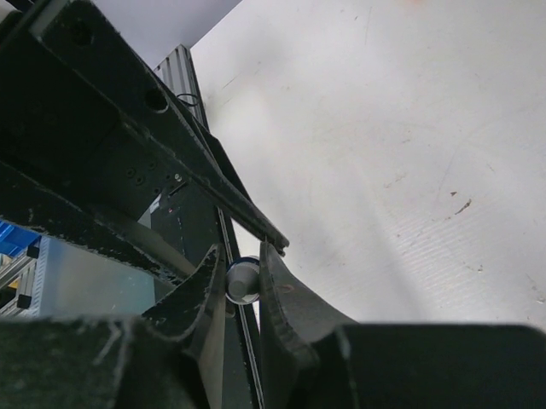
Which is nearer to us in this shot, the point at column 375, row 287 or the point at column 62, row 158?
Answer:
The point at column 62, row 158
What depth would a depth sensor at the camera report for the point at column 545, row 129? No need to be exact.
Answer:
32 centimeters
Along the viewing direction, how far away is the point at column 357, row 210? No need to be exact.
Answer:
39 centimeters
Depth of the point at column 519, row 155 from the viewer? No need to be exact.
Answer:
32 centimeters
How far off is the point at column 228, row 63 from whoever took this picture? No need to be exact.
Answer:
66 centimeters
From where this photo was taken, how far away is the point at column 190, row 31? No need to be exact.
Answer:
81 centimeters
